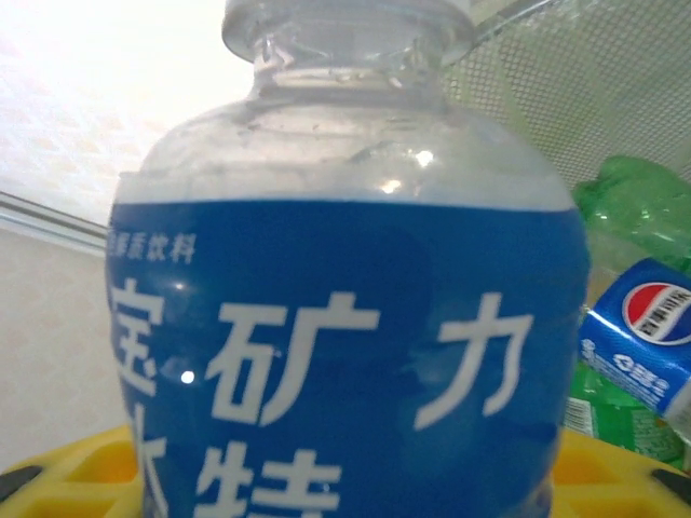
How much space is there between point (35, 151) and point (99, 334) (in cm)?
30.2

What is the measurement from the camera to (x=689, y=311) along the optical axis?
0.16 metres

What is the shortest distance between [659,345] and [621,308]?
19 millimetres

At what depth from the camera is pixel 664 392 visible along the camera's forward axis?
157 mm

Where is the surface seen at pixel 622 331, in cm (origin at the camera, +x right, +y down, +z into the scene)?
(11.0, 2.8, 16.8)

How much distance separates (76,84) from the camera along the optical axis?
0.41m

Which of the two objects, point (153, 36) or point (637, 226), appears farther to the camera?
point (153, 36)

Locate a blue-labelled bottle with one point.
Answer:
[346, 356]

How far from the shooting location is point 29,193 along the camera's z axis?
1.969ft

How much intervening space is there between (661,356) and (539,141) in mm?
124

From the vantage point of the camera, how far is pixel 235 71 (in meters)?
0.41

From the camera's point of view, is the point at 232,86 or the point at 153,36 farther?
the point at 232,86

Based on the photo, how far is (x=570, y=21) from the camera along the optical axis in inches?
6.57

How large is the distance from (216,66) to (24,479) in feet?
1.34

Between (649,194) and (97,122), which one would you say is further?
(97,122)

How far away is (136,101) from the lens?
1.435 feet

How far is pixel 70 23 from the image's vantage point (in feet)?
1.16

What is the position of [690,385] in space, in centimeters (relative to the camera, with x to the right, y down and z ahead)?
(12.5, 4.5, 15.2)
